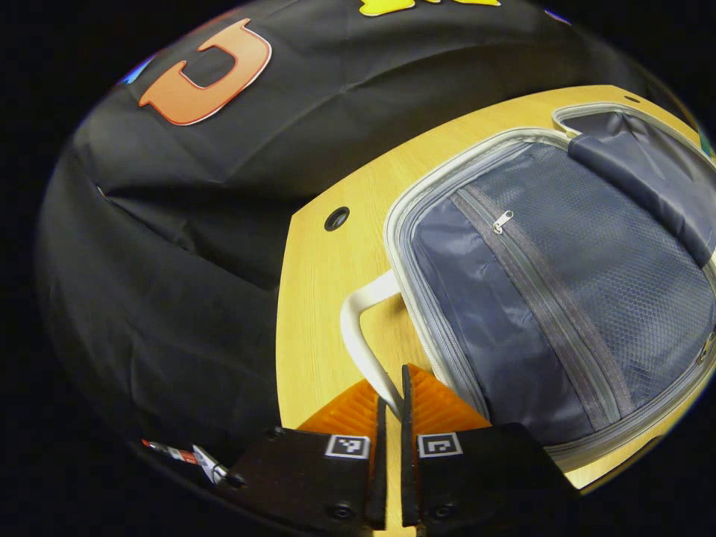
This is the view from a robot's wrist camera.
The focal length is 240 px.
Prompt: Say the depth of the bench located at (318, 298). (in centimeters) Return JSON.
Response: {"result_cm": 30.5}

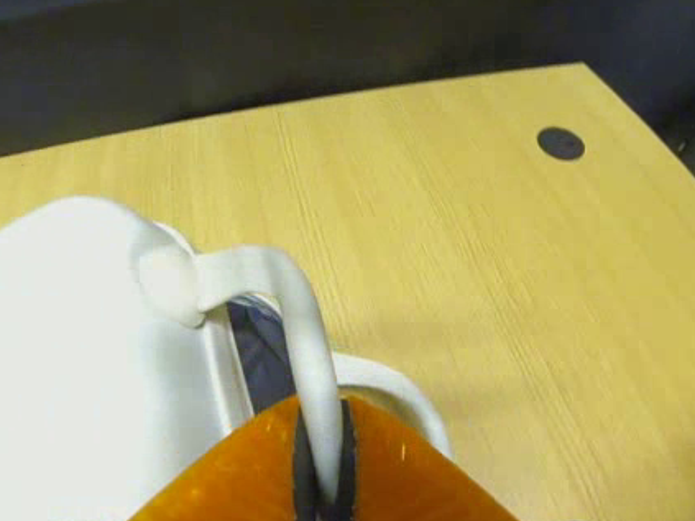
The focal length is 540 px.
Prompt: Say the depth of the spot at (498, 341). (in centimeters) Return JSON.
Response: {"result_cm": 38.1}

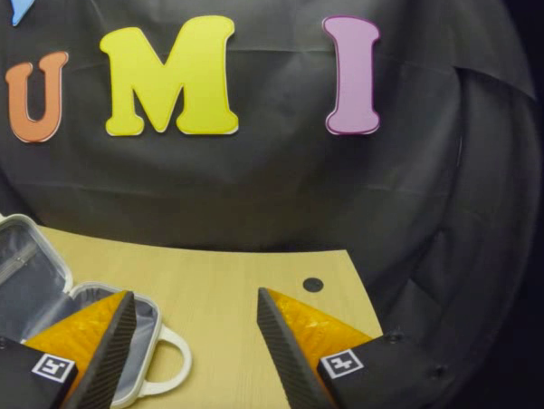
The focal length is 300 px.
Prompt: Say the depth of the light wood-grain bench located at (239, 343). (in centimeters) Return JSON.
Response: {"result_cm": 54.7}

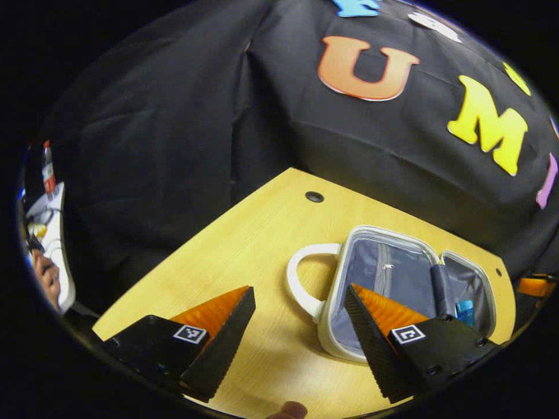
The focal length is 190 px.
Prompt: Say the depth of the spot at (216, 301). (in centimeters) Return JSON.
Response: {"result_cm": 11.3}

